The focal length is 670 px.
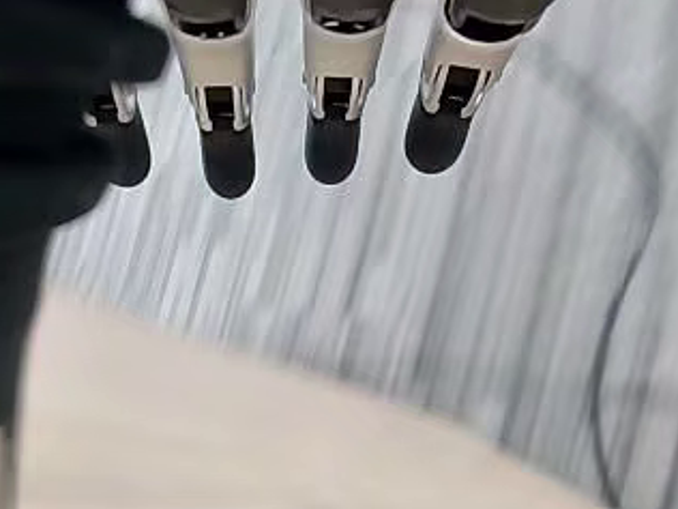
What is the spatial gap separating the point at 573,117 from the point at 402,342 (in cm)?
31.2

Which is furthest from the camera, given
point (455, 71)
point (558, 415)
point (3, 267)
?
point (558, 415)

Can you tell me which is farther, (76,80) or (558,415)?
(558,415)

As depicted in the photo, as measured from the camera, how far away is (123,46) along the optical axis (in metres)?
0.065

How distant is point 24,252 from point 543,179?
0.812 metres

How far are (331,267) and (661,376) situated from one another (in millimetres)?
422

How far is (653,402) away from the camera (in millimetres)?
685

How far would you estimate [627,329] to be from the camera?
28.44 inches

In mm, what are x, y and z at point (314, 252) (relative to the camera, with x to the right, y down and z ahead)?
(-38, -3, 986)

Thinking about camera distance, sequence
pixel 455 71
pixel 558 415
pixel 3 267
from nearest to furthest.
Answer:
1. pixel 3 267
2. pixel 455 71
3. pixel 558 415

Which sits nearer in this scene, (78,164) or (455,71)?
(78,164)

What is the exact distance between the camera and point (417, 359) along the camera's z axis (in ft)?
2.761

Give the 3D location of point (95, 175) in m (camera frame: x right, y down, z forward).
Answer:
(-0.024, -0.008, 0.065)

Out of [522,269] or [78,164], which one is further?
[522,269]

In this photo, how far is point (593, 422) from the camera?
70.6 cm

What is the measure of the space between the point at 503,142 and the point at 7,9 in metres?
0.855

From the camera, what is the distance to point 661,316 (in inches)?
27.88

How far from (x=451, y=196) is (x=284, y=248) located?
0.259 m

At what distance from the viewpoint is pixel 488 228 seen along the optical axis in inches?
33.24

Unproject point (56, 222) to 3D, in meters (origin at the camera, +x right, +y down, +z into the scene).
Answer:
(-0.027, -0.003, 0.062)

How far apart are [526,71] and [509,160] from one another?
11.0 centimetres

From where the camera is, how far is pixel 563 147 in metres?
0.825

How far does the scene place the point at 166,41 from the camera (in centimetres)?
7.9
